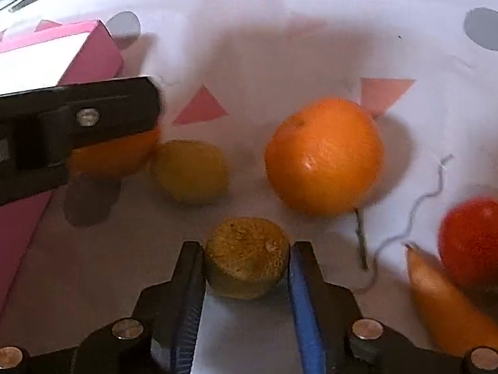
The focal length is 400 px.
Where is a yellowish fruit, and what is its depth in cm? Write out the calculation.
Location: (190, 172)
Opposite edges: (151, 172), (228, 172)
Size in pixels = 228 - 151 = 77 px
Actual size ~ 2.9 cm
Depth = focal length * actual size / size in pixels = 400 * 2.9 / 77 = 15.1 cm
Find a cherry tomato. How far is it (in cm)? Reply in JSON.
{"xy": [482, 242], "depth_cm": 9.7}
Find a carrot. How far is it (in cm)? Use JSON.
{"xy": [457, 327], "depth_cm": 9.0}
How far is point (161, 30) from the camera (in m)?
0.225
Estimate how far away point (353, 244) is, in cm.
12.8
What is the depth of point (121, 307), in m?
0.127
